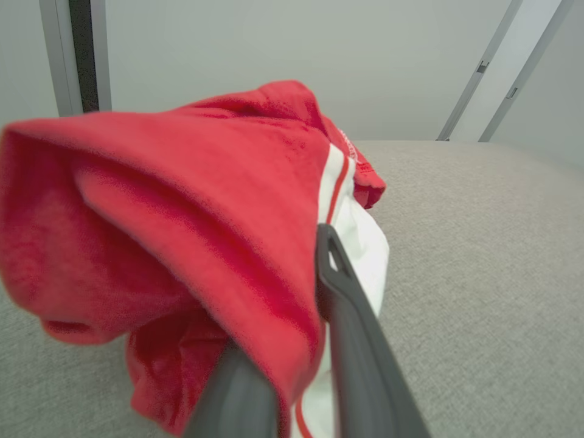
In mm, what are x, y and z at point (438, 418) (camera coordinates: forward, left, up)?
(136, -70, -95)

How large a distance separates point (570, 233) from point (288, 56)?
1.818 ft

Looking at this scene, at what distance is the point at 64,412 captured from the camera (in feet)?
0.404

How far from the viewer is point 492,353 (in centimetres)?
17.0

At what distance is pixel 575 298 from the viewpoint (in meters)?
0.228

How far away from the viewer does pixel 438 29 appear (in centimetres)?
76.3

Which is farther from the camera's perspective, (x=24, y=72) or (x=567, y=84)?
(x=567, y=84)

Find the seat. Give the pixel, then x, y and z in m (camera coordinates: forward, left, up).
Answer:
(530, 274), at (0.238, -0.202, -0.048)

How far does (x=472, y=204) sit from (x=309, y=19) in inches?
18.97

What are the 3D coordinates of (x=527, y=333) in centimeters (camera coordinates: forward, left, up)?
(18.7, -15.8, -7.7)

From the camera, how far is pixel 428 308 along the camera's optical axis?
186mm

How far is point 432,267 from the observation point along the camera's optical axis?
218 millimetres

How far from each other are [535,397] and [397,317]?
0.085 meters

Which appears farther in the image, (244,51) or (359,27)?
(359,27)

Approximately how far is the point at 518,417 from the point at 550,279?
0.153 m

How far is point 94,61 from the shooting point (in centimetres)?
44.4

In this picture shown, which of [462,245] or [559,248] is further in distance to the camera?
[559,248]

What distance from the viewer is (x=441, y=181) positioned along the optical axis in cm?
34.6
